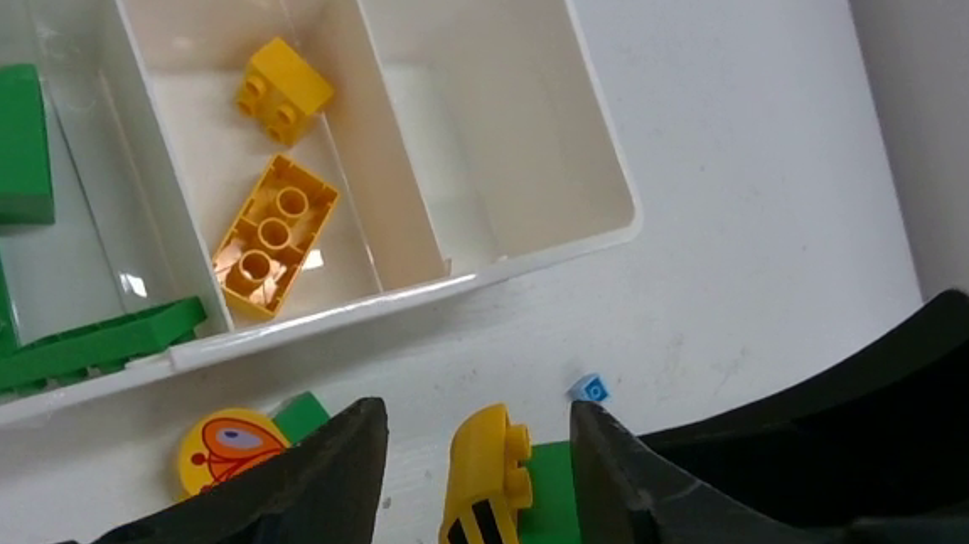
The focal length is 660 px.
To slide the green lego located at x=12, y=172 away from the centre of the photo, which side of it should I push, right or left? right
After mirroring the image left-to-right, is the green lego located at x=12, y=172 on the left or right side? right
